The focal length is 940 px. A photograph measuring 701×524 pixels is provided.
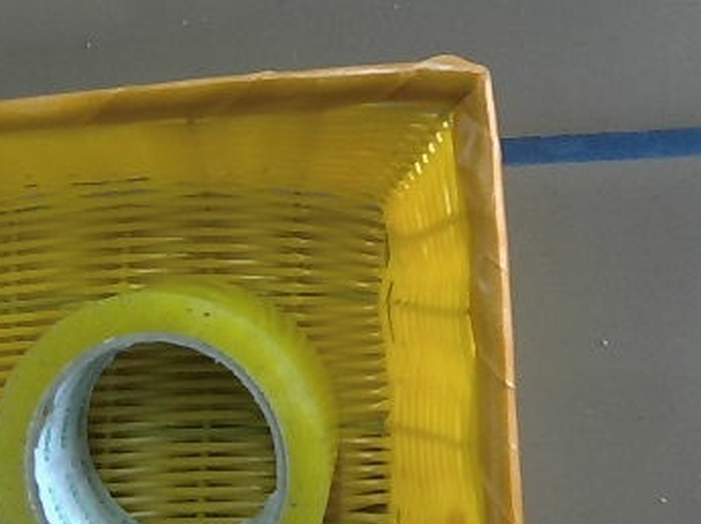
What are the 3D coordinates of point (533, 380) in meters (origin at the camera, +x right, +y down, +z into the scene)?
(0.065, 0.042, 0.341)

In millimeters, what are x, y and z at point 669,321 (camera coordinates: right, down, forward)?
(112, 21, 336)

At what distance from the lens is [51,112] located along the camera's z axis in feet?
0.92

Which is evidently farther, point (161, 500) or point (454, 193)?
point (161, 500)

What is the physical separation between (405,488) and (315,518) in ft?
0.16

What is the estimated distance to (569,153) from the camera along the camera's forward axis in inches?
13.24

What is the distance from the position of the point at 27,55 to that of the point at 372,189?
145 millimetres

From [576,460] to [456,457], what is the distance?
0.221 feet

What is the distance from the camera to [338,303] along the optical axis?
0.34 m

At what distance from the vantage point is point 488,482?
281 mm

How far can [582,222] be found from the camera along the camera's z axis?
337 mm

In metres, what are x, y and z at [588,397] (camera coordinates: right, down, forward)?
(0.084, 0.047, 0.340)

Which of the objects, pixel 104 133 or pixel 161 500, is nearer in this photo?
pixel 104 133

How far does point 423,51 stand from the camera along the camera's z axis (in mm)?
339

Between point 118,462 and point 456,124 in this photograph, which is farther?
point 118,462

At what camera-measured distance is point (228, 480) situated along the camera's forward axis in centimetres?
34.3

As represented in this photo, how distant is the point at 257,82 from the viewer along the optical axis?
0.28m

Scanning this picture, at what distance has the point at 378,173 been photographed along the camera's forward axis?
12.52 inches

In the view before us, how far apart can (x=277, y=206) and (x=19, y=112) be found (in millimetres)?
96

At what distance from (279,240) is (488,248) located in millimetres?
89

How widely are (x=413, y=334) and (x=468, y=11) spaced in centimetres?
11.9
